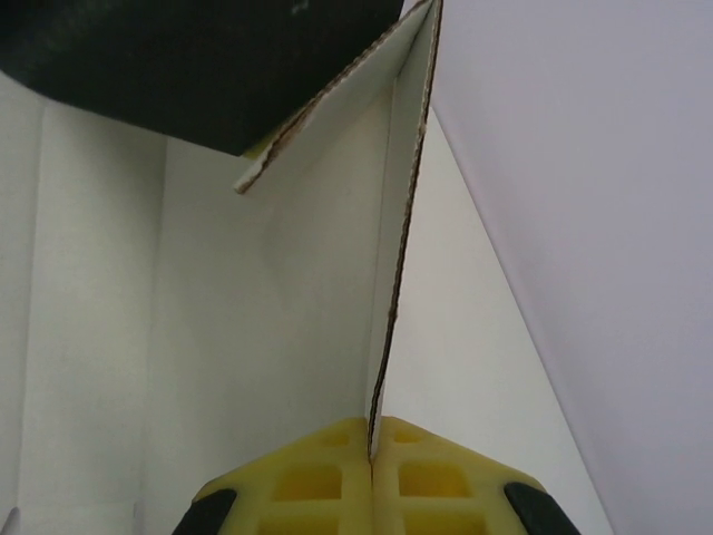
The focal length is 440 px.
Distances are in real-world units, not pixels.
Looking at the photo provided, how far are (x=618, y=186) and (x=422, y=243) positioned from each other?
0.214m

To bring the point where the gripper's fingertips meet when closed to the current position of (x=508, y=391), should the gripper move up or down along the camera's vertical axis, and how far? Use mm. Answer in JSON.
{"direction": "down", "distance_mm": 91}

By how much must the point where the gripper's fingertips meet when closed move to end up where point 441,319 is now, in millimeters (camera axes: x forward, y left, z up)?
(293, -72, -10)

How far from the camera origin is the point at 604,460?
52.2cm

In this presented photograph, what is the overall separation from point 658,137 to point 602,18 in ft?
0.402

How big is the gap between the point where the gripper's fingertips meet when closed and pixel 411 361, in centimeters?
25.5

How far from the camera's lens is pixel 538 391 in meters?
0.489

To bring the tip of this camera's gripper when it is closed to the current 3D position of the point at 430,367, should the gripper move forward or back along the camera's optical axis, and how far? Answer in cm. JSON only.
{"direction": "forward", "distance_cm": 26.4}

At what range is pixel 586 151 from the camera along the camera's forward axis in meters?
0.439

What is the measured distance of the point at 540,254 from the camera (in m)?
0.496

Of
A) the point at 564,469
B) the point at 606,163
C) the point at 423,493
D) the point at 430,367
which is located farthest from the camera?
the point at 564,469

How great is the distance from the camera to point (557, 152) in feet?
1.491

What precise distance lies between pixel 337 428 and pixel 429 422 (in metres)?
0.276

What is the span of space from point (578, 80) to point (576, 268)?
0.635 feet

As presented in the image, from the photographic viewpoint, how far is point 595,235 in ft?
1.503

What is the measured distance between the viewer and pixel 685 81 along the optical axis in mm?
379

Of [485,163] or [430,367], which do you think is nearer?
[430,367]

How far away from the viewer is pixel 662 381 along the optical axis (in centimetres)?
46.3

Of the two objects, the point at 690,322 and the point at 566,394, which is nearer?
the point at 690,322

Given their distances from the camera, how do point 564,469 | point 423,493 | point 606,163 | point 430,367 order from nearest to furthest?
1. point 423,493
2. point 430,367
3. point 606,163
4. point 564,469

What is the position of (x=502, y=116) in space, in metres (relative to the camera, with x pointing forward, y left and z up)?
(0.476, -0.158, 0.166)

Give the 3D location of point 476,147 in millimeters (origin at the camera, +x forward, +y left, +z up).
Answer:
(504, -136, 139)

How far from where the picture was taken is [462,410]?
1.228 feet

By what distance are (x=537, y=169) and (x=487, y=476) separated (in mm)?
463

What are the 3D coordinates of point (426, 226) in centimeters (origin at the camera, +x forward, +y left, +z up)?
(40.8, -6.3, 3.8)

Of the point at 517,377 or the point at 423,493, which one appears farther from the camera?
the point at 517,377

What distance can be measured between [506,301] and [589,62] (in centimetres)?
25.3
